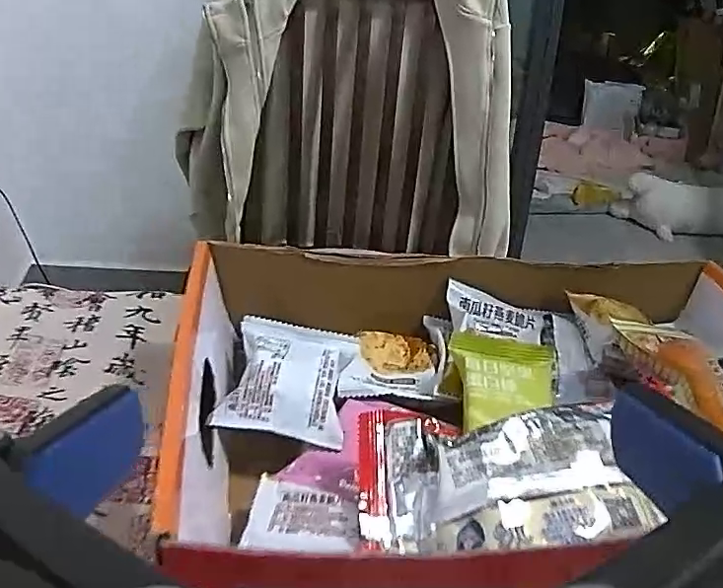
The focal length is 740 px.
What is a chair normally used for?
It is normally used for sitting on.
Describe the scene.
An open cardboard box holding assorted wrapped packets sits in front of a slatted chair with a light-coloured garment draped over it. To the left is a surface covered in fabric printed with Chinese characters and red marks. A white wall is behind it, and pink and white soft-looking items are visible in the background on the right.
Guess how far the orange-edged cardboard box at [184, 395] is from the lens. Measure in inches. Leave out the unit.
11.1
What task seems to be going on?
A gripper appears to be reaching toward a box of packets, perhaps to pick one up or put one in.
